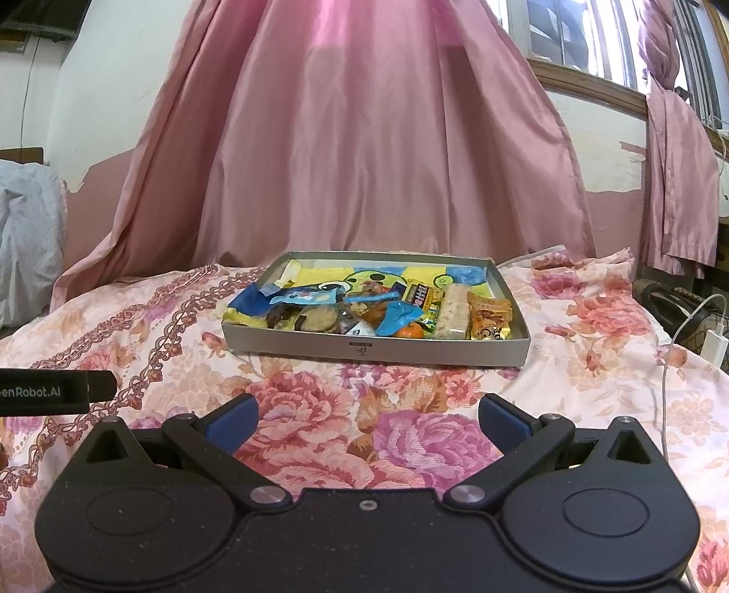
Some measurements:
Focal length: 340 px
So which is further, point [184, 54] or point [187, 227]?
point [187, 227]
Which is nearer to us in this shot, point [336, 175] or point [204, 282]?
point [204, 282]
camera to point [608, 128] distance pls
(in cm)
59.2 centimeters
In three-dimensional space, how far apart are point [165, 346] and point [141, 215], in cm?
39.7 centimeters
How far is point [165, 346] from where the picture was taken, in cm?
39.8 centimeters
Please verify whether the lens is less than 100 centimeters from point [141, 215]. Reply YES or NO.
YES
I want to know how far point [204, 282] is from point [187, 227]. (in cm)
30.9 centimeters
